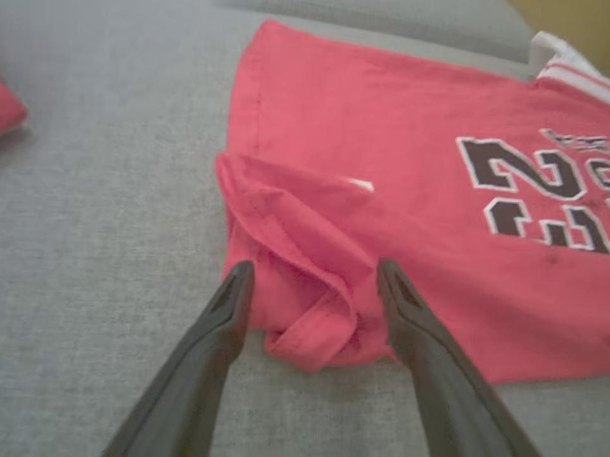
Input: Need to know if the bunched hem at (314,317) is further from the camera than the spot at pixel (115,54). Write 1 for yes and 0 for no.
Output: 0
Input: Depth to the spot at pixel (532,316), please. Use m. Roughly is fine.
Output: 0.12 m or so.
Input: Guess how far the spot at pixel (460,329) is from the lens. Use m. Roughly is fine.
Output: Depth: 0.12 m.
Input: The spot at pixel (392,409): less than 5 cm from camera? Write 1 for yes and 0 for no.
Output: 0
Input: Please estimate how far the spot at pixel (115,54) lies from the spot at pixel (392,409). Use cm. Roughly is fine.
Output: It's about 26 cm.
